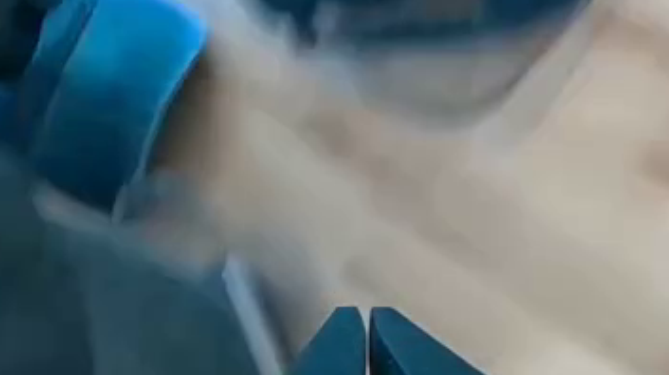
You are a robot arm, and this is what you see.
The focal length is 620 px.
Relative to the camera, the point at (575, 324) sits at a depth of 28 centimetres.
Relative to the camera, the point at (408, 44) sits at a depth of 33 centimetres.
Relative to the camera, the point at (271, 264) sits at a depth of 34 centimetres.
